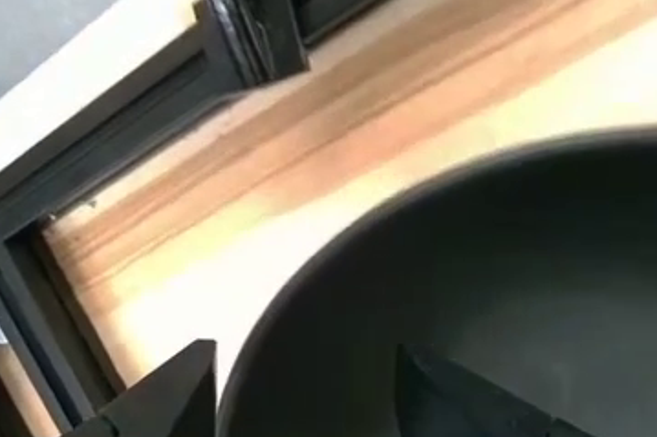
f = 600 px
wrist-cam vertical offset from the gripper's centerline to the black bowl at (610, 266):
Up: 7 millimetres
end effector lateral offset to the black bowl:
Right: 74 millimetres
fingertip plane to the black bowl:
37 millimetres
